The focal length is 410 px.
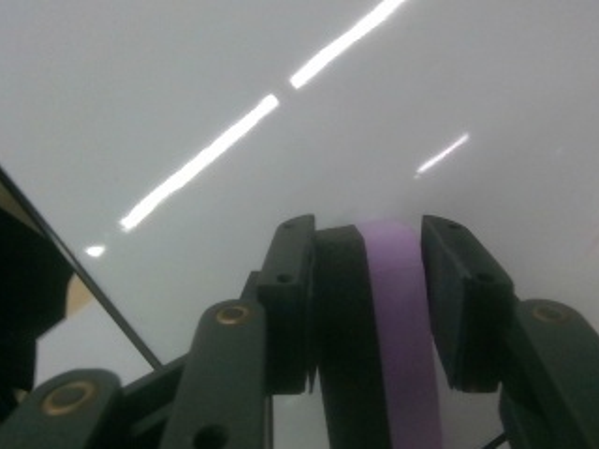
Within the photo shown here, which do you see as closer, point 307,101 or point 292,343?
point 292,343

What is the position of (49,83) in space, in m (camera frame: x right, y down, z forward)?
(-0.083, -0.047, 0.142)

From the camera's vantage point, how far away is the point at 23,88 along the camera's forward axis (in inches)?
5.59

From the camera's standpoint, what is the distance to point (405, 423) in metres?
0.087

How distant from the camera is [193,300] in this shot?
147 millimetres

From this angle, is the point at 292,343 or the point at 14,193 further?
the point at 14,193

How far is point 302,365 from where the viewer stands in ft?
0.259

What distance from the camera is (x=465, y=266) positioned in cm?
7.7

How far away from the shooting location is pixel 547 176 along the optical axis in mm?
141

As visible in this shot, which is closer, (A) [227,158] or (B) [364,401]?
(B) [364,401]

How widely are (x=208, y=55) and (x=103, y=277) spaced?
3.35 inches

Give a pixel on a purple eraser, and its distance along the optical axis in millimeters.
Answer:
(401,328), 88 millimeters

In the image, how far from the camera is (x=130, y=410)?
0.212ft

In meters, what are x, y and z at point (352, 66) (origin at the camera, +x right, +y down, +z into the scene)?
(0.019, -0.055, 0.139)

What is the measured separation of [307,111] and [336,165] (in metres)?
0.021

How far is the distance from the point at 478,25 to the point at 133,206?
136 millimetres

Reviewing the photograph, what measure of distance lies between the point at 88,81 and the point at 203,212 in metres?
0.058

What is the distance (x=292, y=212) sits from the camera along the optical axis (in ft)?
0.471
